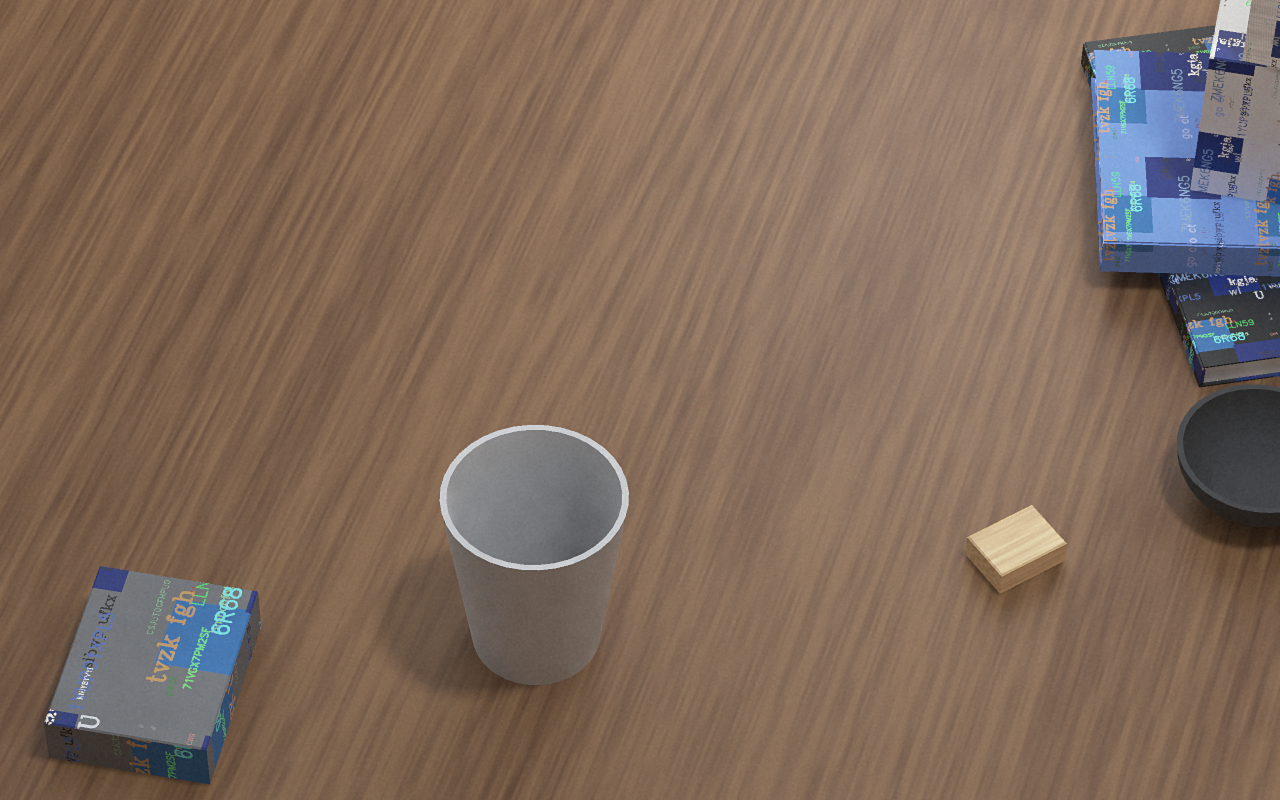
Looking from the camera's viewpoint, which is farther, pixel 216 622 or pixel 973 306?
pixel 973 306

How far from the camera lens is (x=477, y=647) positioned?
2.109 meters

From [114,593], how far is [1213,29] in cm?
68.0

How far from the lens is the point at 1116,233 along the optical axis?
2250 mm

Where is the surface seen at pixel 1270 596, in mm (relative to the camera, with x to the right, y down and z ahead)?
(302, 94, 2145)

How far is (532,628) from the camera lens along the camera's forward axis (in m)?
2.064

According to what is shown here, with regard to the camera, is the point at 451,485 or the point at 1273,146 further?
the point at 1273,146

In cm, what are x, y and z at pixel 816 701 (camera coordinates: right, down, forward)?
(8.3, 14.2, 210.2)

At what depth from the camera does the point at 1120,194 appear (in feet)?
7.442

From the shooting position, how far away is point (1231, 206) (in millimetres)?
2263

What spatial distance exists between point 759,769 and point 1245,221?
1.327ft

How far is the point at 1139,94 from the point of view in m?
2.315

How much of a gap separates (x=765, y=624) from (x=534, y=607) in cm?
13.7

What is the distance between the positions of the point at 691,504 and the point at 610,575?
12.2 centimetres

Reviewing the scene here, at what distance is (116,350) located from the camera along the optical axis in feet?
7.357

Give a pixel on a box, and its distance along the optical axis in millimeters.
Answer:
(153, 675), 2073 millimeters

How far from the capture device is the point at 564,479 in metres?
2.093
